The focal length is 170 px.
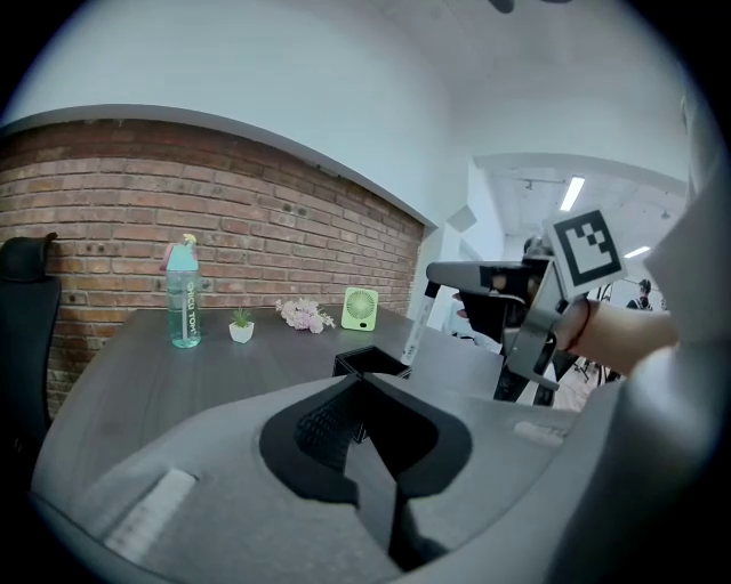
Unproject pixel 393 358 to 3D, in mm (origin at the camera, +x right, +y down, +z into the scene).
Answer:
(50, 118, 282)

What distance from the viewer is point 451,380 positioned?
1.366 ft

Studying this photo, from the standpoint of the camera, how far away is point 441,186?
124.1 centimetres

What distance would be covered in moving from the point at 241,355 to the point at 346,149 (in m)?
0.86

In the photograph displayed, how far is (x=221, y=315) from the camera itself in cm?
52.3

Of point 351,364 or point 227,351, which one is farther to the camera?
point 227,351

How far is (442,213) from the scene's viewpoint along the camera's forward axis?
1.28m

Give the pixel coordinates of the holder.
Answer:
(371, 363)

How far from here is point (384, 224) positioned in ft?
3.57

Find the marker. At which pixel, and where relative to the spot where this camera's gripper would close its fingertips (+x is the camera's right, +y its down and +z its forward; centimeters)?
(417, 330), offset (5.9, -0.3, 9.8)

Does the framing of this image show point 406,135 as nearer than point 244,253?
No

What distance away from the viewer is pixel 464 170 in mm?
1128

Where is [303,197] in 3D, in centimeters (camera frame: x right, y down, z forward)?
(-27.5, -41.9, 70.1)

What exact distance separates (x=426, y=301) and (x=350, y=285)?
0.83 m

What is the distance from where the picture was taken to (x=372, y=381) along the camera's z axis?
0.10m

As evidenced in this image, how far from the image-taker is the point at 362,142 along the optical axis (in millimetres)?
669

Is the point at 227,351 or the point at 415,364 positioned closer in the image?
the point at 227,351

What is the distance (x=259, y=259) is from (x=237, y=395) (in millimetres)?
548

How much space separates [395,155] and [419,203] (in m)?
0.36
